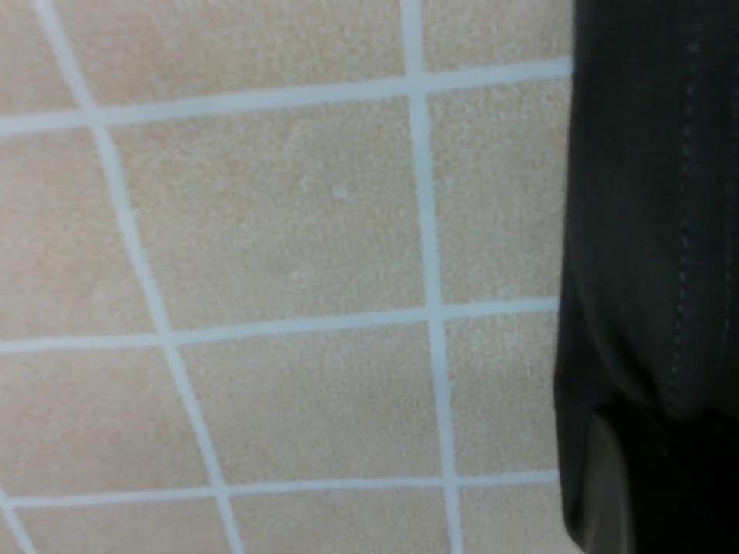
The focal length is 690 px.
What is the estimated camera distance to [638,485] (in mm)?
88

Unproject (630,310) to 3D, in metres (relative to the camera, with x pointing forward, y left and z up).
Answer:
(0.110, -0.042, -0.005)

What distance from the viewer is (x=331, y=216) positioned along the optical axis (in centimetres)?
11.3

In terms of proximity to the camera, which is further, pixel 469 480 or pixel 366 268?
pixel 469 480

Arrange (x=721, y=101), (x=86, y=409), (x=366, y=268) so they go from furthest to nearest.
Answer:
(x=86, y=409) > (x=366, y=268) > (x=721, y=101)

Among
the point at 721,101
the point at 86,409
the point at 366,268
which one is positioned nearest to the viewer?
the point at 721,101

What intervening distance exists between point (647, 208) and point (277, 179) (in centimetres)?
5.6

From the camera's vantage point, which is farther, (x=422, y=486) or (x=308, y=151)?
(x=422, y=486)

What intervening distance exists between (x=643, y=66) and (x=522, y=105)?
0.056 feet

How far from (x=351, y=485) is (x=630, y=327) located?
0.068 m

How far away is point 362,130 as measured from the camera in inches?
4.14

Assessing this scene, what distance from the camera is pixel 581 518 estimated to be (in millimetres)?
113

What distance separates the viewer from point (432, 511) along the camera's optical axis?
148 millimetres

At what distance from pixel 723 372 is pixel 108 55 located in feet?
0.362

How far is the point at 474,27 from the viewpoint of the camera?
0.096 metres

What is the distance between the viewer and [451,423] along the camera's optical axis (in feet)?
0.443

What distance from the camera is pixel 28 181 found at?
11.3cm

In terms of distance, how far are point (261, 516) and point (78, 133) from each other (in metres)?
0.089

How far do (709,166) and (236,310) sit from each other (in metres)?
0.079

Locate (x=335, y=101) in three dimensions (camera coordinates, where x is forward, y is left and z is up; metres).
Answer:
(0.103, 0.005, 0.026)

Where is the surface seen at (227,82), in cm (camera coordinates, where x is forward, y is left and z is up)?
(10.2, 2.1, 2.8)

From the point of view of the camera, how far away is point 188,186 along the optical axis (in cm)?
11.2

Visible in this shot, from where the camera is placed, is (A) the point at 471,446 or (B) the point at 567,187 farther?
(A) the point at 471,446
